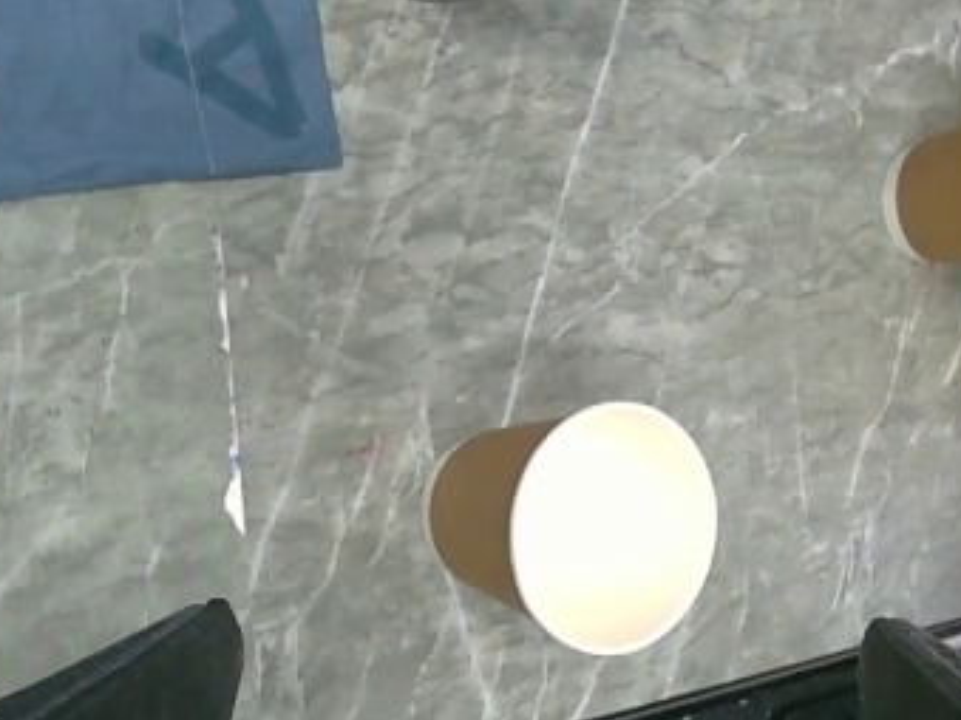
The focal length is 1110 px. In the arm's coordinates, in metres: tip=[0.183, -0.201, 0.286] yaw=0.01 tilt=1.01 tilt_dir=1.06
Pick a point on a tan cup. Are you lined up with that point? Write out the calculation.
Tan cup: pixel (576, 517)
Where the gripper would land if lowered straight down: (64, 516)
Error right in the image ≈ 0.142 m
Error up in the image ≈ 0.000 m
Image right, in the arm's axes = (cos(yaw), sin(yaw)) = (cos(0.01), sin(0.01)) = (1.000, 0.010)
Image up, in the arm's axes = (-sin(yaw), cos(yaw)) = (-0.010, 1.000)
Move = error right · image right + error up · image up = 0.142 · (1.000, 0.010) + 0.000 · (-0.010, 1.000) = (0.142, 0.001) m
New position = tip + move = (0.183, -0.201) + (0.142, 0.001) = (0.325, -0.200) m
Length of the move = √(0.142² + 0.001²) = 0.142 m
Lined up (within 0.02 m)? 0.142 ≥ 0.02, so no
